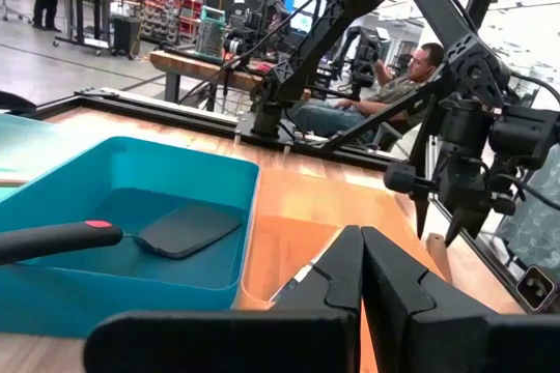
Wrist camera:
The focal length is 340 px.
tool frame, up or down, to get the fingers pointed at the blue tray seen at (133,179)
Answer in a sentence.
In the gripper's own frame, the vertical direction toward the blue tray seen at (133,179) is down.
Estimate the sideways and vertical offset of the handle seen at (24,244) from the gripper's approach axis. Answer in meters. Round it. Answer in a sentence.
In the end effector's frame, pointing the fingers straight at the handle seen at (24,244) calls for a shift of 0.20 m to the left and 0.05 m down.
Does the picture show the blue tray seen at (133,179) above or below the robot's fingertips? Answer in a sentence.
The blue tray seen at (133,179) appears above the robot's fingertips in the picture.
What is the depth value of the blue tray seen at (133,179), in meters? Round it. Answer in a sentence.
It's roughly 0.45 m from the lens.
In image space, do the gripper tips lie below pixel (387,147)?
Yes.
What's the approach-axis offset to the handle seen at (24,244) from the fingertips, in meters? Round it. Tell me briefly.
Still 0.09 m.
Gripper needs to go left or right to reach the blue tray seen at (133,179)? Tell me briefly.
From what I can see, left.
